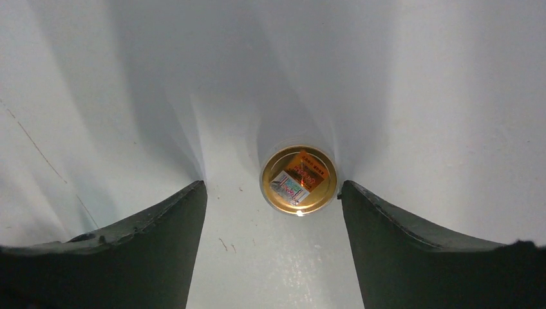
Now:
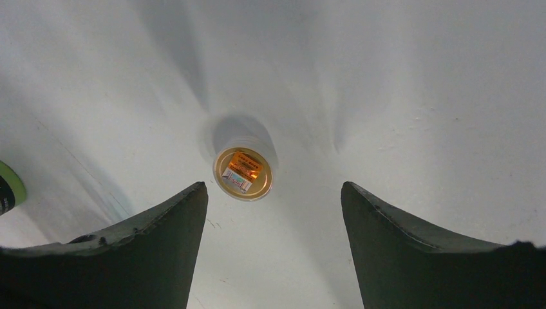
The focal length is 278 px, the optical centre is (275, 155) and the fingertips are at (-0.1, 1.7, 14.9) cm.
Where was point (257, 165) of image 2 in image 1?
[323, 170]
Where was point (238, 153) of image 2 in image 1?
[303, 153]
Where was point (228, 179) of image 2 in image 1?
[280, 186]
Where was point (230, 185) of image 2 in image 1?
[280, 194]
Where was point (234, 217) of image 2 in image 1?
[258, 237]
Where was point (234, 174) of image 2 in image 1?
[290, 180]
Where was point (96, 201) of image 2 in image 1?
[55, 209]
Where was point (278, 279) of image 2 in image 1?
out of view
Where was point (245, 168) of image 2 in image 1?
[307, 174]
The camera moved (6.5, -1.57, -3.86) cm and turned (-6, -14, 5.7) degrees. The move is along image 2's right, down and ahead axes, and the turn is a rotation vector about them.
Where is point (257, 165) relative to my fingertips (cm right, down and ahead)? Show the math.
In image 1: (323, 170)
Lens distortion: small
With the camera's turn undone = (323, 170) rotated by (6, 14, -5.7) degrees = (397, 132)
Parallax in x = 397 - 257 = 140 px
Pixels from centre = 397 - 275 = 122 px
Depth = (focal length · move right - pixels from centre · move ahead) / parallax = (278 · 6.5 - 122 · (-3.86)) / 140 = (1807 - (-470.92)) / 140 = 2277.92 / 140 = 16.3 cm
Right of the camera = (x - centre x) · depth / focal length = (257 - 275) · 16.3 / 278 = -1.1 cm
Down from the camera = (y - centre y) · depth / focal length = (165 - 155) · 16.3 / 278 = 0.6 cm
Offset = (right, down, depth) - fingertips = (-1.1, 0.6, 16.3) - (-0.1, 1.7, 14.9) = (-1.0, -1.1, 1.4) cm
Between the fingers? no
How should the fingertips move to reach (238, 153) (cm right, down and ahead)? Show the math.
In image 1: (303, 153)
Lens distortion: small
With the camera's turn undone = (303, 153) rotated by (6, 14, -5.7) degrees = (373, 116)
Parallax in x = 373 - 238 = 135 px
Pixels from centre = 373 - 275 = 98 px
Depth = (focal length · move right - pixels from centre · move ahead) / parallax = (278 · 6.5 - 98 · (-3.86)) / 135 = (1807 - (-378.28)) / 135 = 2185.28 / 135 = 16.2 cm
Right of the camera = (x - centre x) · depth / focal length = (238 - 275) · 16.2 / 278 = -2.2 cm
Down from the camera = (y - centre y) · depth / focal length = (153 - 155) · 16.2 / 278 = -0.1 cm
Offset = (right, down, depth) - fingertips = (-2.2, -0.1, 16.2) - (-0.1, 1.7, 14.9) = (-2.1, -1.8, 1.3) cm
Between the fingers? no
